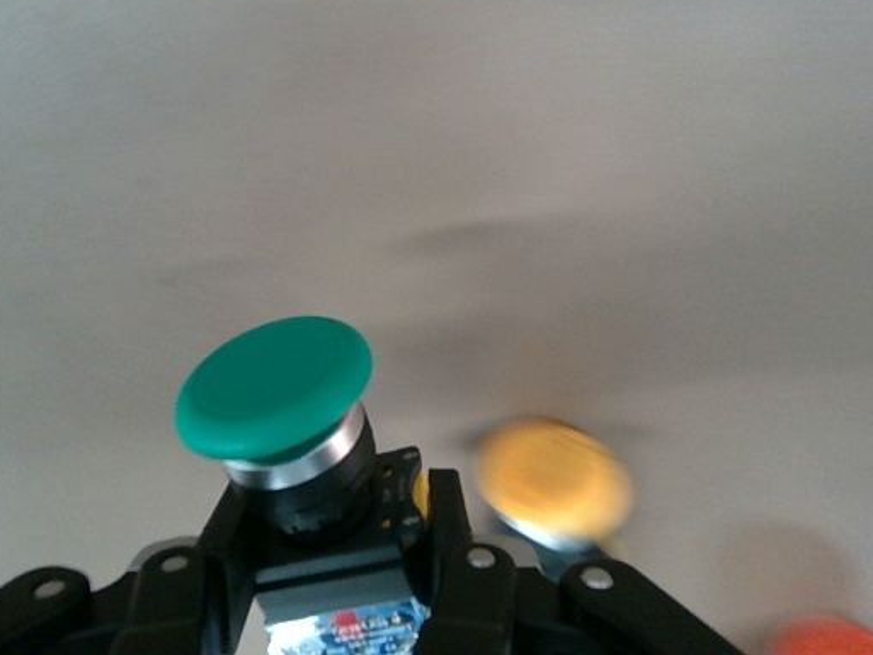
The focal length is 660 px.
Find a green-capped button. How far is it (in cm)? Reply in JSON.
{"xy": [283, 383], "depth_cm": 11.7}
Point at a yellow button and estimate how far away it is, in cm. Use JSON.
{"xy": [555, 485], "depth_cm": 18.9}
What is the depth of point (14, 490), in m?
0.24
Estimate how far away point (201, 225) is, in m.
0.18
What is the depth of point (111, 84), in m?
0.17
